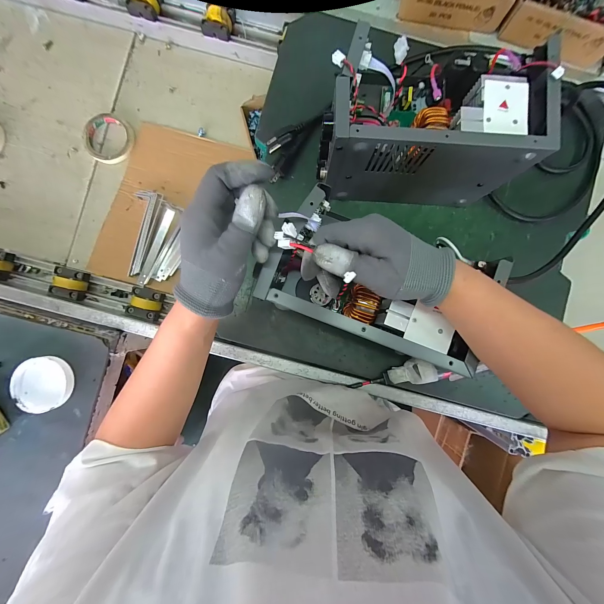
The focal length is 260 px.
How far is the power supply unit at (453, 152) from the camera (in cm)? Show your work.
Opposite edges: (322, 124), (560, 122)
True size ~ 33.7 cm
Size in the image = sqrt((560 - 322)**2 + (124 - 122)**2) = 238 px
Depth = focal length * true size / size in the image = 260 * 33.7 / 238 = 36.8 cm
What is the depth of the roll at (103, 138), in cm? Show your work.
Opposite edges: (83, 139), (134, 139)
True size ~ 10.1 cm
Size in the image = 134 - 83 = 51 px
Depth = focal length * true size / size in the image = 260 * 10.1 / 51 = 51.5 cm
